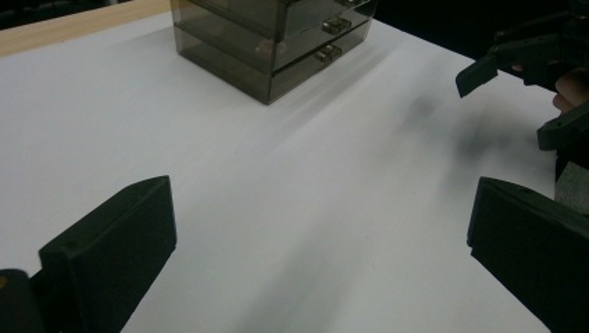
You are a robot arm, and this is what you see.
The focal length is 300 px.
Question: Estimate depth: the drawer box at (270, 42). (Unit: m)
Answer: 0.258 m.

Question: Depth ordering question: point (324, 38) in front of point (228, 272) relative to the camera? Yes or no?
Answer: No.

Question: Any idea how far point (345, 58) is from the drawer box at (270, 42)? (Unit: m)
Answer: 0.168 m.

